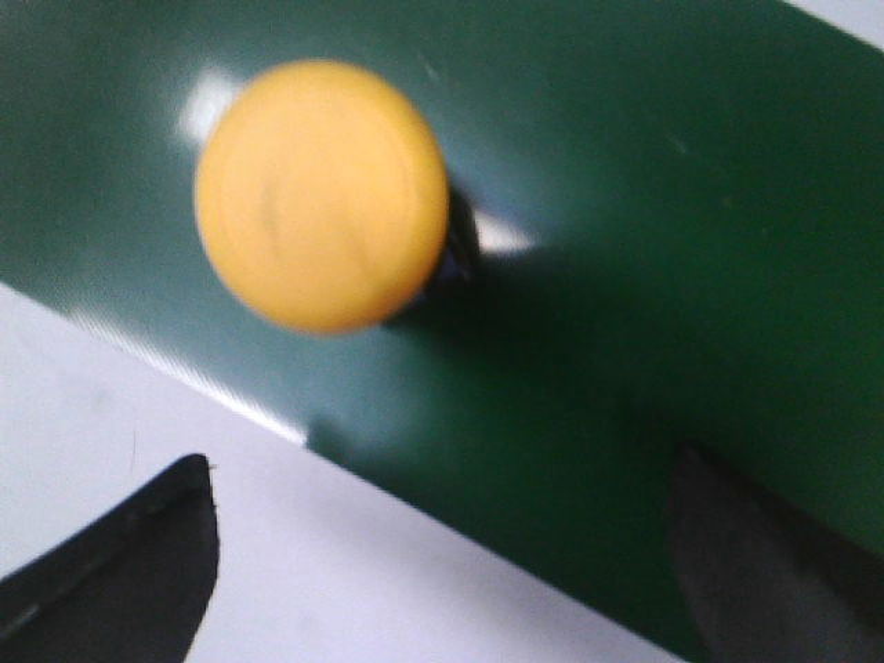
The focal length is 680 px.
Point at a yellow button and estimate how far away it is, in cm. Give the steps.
Position in the image: (323, 183)
Edge pixels: (219, 122), (429, 275)
Span in the image = √((429 − 219)² + (275 − 122)²) = 260 px
True span ≈ 3.8 cm
Distance from the camera = focal length × true span ÷ span in the image = 680 × 3.8 ÷ 260 = 9.9 cm
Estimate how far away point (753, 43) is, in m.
0.166
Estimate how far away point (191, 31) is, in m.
0.175
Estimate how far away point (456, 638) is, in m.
0.250
